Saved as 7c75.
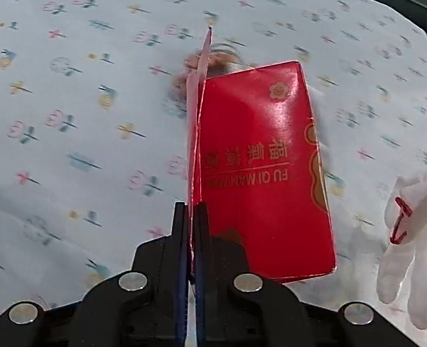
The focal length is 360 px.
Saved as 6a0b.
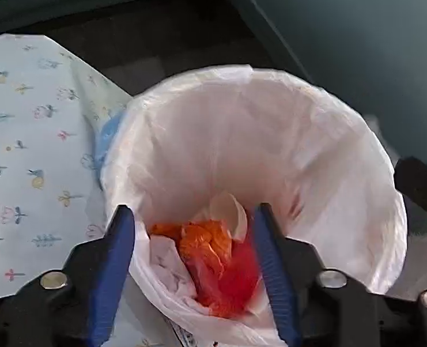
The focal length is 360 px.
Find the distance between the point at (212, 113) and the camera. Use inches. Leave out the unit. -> 14.4
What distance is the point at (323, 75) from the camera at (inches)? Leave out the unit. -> 21.7
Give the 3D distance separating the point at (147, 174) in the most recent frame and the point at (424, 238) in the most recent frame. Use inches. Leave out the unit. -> 31.4
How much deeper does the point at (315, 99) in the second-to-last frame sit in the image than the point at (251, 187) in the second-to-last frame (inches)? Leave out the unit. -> 6.9
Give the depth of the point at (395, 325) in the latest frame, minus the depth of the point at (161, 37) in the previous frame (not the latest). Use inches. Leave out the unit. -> -8.8
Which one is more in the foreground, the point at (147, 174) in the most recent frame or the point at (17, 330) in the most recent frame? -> point at (17, 330) in the most recent frame
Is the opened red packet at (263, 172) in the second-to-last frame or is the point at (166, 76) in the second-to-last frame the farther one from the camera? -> point at (166, 76) in the second-to-last frame
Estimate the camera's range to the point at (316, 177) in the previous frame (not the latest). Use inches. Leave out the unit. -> 5.1
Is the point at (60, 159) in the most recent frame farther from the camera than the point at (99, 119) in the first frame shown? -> yes
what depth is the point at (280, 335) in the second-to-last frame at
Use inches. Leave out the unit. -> 2.6
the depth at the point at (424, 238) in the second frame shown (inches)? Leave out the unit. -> 31.9
